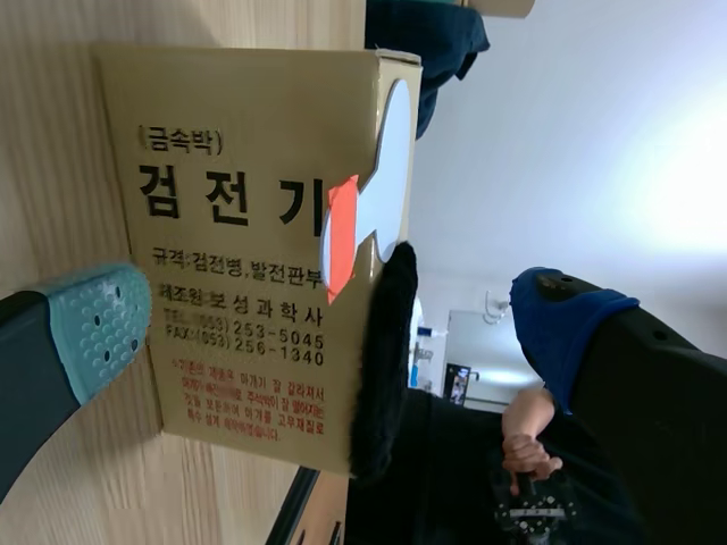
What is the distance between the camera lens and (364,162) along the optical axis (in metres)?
0.145

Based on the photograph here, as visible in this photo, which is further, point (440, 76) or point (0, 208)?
point (440, 76)

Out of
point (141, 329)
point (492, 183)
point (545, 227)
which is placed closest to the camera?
point (141, 329)

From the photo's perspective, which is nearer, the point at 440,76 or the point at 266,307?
the point at 266,307

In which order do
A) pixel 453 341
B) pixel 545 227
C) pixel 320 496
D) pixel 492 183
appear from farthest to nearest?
pixel 453 341 > pixel 545 227 > pixel 492 183 > pixel 320 496

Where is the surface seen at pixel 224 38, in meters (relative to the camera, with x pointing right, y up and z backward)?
(-0.078, 0.124, -0.235)

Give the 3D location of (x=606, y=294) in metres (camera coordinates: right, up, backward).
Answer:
(0.046, -0.005, -0.087)

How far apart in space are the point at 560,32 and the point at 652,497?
126.0 cm

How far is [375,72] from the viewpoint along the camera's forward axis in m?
0.134

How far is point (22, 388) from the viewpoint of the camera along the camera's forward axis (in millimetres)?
74

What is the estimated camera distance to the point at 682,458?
0.217 ft

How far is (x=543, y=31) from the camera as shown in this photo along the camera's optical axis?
1088mm

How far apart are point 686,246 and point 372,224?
6.946 ft

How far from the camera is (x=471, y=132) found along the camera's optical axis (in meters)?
1.468

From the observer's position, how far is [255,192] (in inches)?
6.22

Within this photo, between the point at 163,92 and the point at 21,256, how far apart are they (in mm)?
71

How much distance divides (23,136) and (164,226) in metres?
0.052

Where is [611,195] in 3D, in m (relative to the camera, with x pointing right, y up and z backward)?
(0.887, 0.273, -1.620)

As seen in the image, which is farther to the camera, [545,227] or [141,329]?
[545,227]

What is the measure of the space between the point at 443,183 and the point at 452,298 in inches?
37.85

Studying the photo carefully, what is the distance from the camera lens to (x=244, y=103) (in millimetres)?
146

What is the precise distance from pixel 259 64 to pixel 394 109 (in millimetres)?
48

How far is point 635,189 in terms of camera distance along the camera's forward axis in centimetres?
155.1
